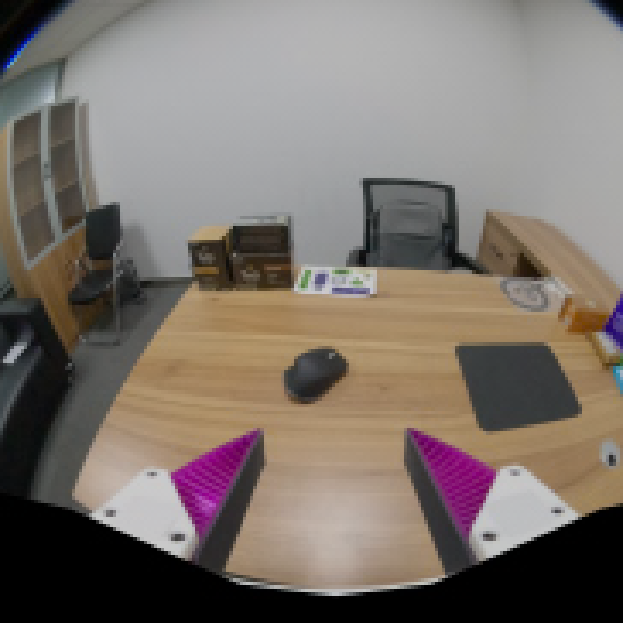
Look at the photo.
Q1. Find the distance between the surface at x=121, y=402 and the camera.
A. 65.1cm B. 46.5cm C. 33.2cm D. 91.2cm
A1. B.

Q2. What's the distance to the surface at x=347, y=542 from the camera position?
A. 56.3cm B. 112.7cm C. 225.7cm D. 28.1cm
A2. D.

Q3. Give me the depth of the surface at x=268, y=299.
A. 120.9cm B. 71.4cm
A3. B.

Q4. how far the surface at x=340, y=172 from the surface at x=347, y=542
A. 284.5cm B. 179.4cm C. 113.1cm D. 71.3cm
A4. B.

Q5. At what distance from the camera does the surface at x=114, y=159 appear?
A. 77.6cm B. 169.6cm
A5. B.

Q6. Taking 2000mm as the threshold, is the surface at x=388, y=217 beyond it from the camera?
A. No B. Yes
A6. A.

